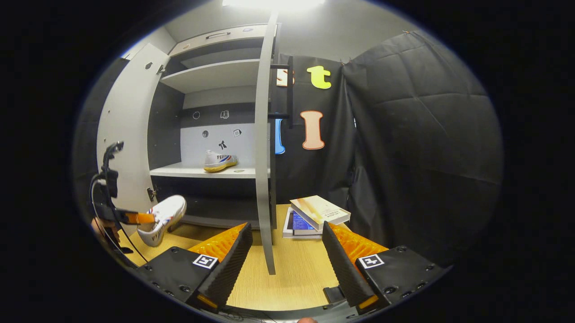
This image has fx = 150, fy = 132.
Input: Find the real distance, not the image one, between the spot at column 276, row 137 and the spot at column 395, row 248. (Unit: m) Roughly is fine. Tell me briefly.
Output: Looks like 0.90m.
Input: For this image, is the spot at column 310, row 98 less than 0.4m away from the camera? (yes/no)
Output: no
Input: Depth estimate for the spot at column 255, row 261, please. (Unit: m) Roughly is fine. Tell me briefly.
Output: I'd estimate 0.47m.
